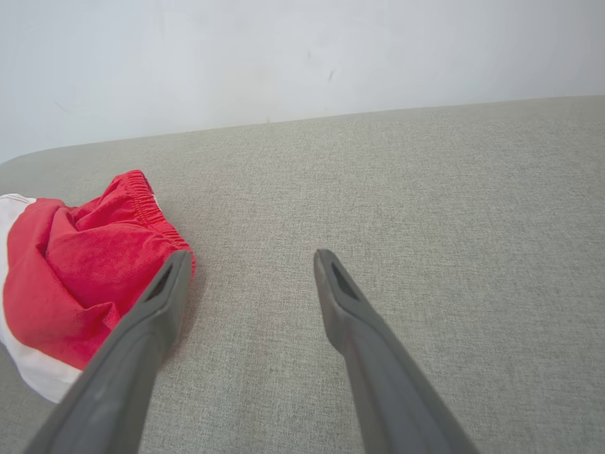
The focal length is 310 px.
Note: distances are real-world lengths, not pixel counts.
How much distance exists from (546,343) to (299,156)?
236mm

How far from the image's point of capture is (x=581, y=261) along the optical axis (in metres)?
0.20

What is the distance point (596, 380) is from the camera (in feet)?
0.53

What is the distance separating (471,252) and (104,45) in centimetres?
63.4

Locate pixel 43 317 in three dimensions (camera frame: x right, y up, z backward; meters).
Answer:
(-0.140, -0.049, -0.148)

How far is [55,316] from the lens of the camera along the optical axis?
0.15 meters

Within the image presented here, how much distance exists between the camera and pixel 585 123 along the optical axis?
0.32 metres

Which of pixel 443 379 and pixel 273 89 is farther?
pixel 273 89

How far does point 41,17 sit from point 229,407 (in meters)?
0.70

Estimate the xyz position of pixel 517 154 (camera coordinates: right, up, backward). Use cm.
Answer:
(18.1, 6.2, -28.3)

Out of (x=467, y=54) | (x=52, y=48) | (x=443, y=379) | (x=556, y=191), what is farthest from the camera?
(x=52, y=48)

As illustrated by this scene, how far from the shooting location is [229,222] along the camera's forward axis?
0.25 meters

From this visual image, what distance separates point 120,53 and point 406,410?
0.66m

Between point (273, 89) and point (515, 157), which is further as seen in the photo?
point (273, 89)

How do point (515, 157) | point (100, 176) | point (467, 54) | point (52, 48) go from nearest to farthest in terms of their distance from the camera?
point (515, 157), point (100, 176), point (467, 54), point (52, 48)

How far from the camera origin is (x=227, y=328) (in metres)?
0.19

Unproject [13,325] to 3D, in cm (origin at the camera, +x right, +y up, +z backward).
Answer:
(-15.8, -5.5, -14.7)

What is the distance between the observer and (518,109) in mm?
352

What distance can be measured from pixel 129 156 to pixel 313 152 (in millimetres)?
244

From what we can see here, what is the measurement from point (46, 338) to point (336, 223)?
0.20 m

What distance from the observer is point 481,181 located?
0.852ft

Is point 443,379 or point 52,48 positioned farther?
point 52,48

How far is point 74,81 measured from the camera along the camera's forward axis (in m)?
0.54
